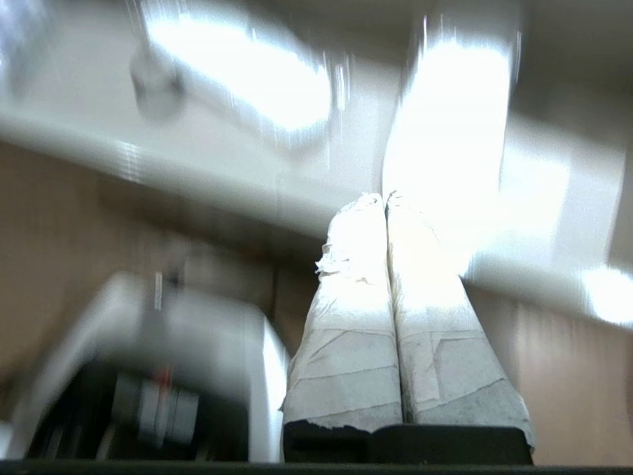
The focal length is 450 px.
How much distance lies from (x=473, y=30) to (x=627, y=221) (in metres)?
0.232

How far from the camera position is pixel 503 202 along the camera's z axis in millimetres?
451

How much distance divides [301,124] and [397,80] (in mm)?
126

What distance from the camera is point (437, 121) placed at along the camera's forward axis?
16.83 inches

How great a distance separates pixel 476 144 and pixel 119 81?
0.463 m

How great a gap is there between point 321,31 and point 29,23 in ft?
1.300

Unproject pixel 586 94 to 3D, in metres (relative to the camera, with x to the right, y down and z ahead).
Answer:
(0.272, -0.145, 0.438)

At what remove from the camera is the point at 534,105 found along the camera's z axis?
0.462 metres

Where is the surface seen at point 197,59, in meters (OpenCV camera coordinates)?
(-0.138, -0.206, 0.535)

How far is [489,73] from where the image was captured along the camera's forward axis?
0.411 meters

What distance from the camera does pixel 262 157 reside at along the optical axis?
53.2 cm

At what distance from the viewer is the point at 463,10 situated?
40.3 cm

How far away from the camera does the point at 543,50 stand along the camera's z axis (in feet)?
1.312

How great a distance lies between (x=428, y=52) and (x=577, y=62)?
136 mm

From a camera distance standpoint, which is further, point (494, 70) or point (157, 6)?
point (157, 6)

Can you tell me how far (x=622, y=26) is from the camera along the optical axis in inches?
12.93

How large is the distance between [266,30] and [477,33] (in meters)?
0.245

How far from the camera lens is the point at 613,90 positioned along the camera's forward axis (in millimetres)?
416

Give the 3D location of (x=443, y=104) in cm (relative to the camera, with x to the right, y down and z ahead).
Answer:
(12.2, -12.7, 42.6)
